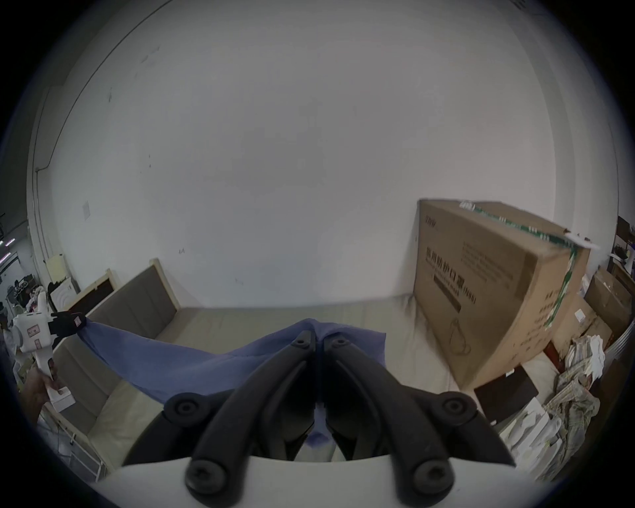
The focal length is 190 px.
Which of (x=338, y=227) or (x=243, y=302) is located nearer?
(x=338, y=227)

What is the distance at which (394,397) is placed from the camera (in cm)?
4.9

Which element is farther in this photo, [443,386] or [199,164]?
[199,164]

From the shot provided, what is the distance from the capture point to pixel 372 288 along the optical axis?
92.5 cm

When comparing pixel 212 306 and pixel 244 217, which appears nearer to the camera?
pixel 244 217

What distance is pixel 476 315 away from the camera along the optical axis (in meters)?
0.392

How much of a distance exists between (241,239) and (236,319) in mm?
428

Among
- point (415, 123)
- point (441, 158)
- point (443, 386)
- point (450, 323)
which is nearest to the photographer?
point (443, 386)

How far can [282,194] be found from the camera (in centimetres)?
76.7

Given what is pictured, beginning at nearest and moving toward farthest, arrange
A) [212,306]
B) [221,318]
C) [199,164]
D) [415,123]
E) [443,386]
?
1. [443,386]
2. [415,123]
3. [199,164]
4. [221,318]
5. [212,306]

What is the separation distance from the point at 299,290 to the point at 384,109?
931mm

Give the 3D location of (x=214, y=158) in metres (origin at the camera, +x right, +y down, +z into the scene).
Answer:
(-0.470, -0.438, 0.707)

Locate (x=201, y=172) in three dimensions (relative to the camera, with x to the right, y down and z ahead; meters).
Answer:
(-0.552, -0.388, 0.733)

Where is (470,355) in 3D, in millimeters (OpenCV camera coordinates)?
(463, 307, 389)

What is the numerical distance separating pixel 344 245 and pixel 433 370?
635mm

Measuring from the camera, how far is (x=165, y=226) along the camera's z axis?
0.846 meters

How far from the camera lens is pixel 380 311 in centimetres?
84.2

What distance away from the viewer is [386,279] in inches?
35.44

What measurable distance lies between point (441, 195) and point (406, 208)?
0.621 feet

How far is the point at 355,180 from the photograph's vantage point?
0.727 meters

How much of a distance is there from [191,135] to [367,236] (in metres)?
0.985

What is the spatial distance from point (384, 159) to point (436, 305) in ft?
2.092

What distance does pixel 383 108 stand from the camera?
0.590 meters
